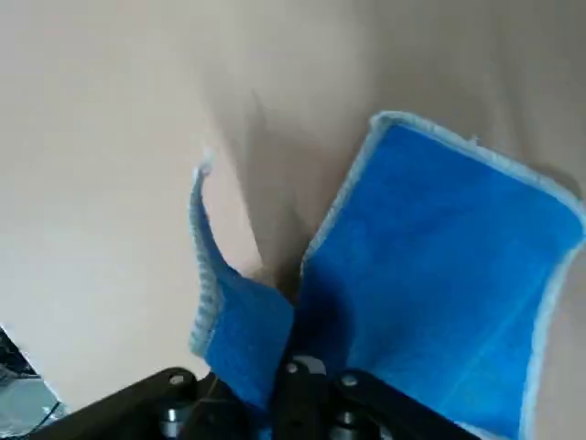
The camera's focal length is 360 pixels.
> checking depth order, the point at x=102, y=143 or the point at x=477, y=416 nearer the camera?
The point at x=477, y=416.
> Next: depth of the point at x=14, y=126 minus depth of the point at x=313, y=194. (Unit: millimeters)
About 36 millimeters.
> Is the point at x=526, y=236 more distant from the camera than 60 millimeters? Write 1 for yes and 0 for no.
1
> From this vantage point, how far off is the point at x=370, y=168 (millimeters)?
About 148 millimeters.
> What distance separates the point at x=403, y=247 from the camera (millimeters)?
About 152 millimeters.
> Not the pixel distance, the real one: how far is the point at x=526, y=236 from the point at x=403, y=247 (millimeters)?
About 47 millimeters.
